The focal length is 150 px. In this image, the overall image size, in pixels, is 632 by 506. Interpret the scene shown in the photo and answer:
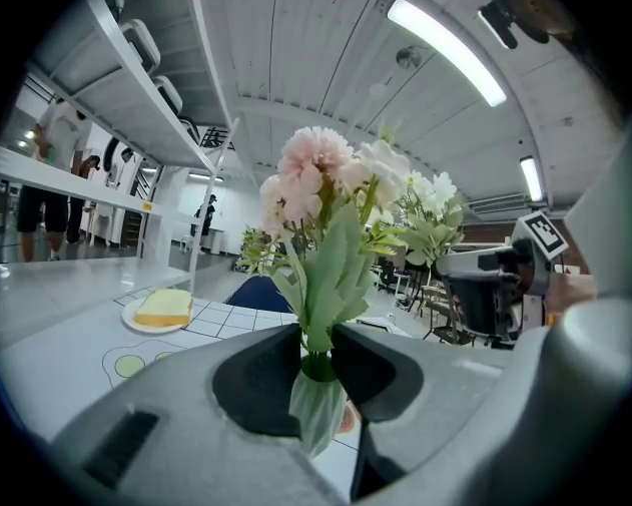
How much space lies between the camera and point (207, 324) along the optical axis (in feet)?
0.906

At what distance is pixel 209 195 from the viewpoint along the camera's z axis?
1029 millimetres

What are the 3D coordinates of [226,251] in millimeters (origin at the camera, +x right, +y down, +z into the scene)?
(-2661, -23, 4138)

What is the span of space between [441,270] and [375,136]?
105.16 inches

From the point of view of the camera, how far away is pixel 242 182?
12.734 feet

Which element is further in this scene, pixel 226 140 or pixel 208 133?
pixel 208 133

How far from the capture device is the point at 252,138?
2.430 m

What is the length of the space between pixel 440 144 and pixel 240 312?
9.960 feet

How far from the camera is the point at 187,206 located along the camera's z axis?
356.2 cm

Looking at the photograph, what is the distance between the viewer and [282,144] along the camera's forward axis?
2.545 metres

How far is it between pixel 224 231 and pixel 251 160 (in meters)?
2.141

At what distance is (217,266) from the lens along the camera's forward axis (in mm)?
3212

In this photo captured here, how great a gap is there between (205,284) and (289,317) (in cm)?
268.0

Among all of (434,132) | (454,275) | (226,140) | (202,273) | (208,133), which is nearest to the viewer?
(454,275)

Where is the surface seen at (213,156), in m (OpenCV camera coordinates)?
(-2.652, -2.494, 3.073)

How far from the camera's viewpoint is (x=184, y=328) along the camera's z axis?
0.231 meters

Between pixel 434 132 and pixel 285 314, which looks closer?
pixel 285 314

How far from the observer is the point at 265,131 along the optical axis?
7.245 feet

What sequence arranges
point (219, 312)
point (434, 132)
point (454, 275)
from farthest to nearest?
point (434, 132) → point (219, 312) → point (454, 275)

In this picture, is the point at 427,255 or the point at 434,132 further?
the point at 434,132

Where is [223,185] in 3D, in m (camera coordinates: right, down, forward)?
(-2.675, -1.946, 3.772)

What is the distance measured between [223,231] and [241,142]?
260.7 cm

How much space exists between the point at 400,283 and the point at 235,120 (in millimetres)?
5300
